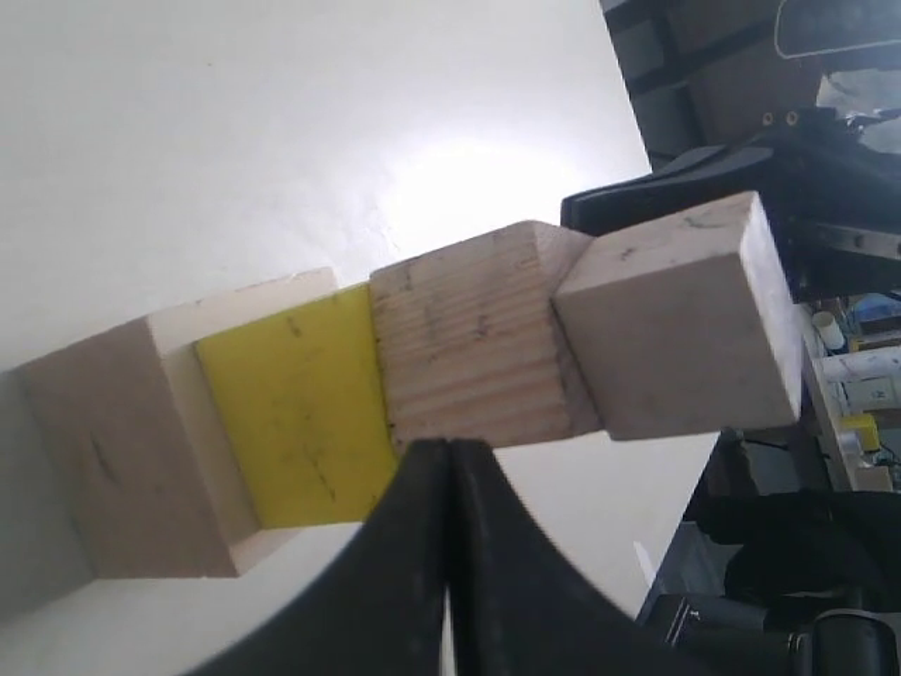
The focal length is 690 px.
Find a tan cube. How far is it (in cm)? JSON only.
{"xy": [673, 306], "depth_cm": 13.7}
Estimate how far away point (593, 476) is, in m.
0.56
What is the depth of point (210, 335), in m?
0.20
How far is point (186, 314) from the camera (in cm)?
20.4
